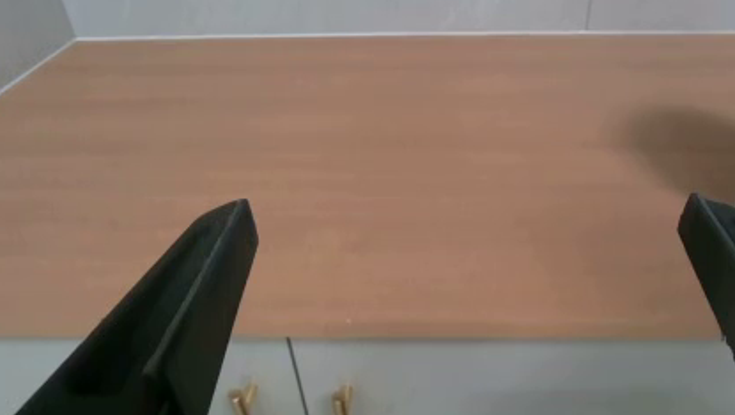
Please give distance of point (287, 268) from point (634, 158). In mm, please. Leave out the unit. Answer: 355
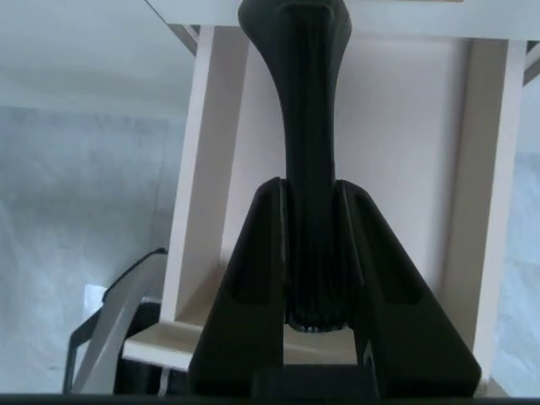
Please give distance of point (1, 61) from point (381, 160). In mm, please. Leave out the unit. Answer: 635
